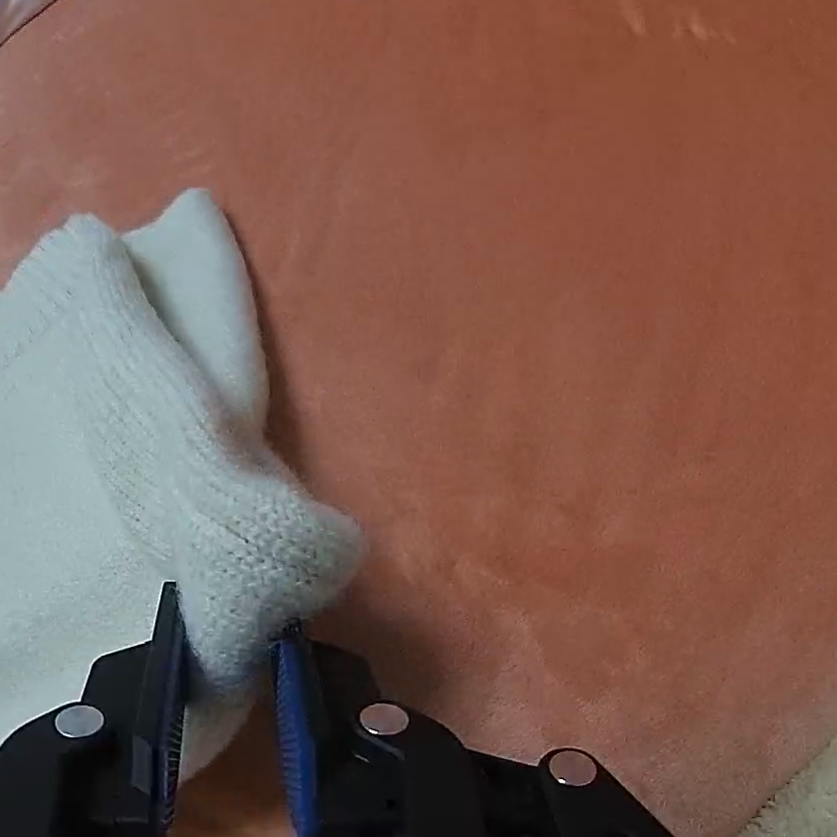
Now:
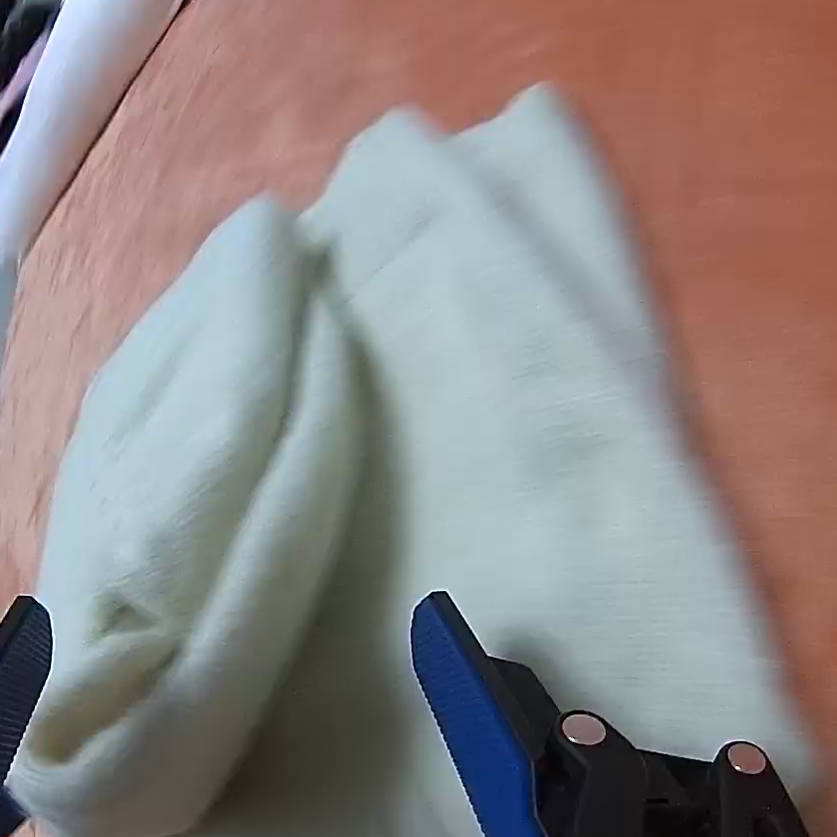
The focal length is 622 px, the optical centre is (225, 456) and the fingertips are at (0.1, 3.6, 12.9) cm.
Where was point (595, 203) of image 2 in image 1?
[220, 275]
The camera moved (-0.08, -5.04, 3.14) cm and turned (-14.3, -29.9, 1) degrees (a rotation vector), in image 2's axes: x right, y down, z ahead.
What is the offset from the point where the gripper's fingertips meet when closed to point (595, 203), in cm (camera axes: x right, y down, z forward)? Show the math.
In image 1: (220, 275)
Lens distortion: too large to triangulate
Depth by eye ≈ 14.3 cm
Right of the camera ≈ 10.5 cm
Down from the camera ≈ -7.2 cm
Offset = (right, down, depth) - fingertips = (10.5, -7.2, 14.3) - (0.1, 3.6, 12.9) = (10.4, -10.8, 1.4) cm
Between the fingers? no
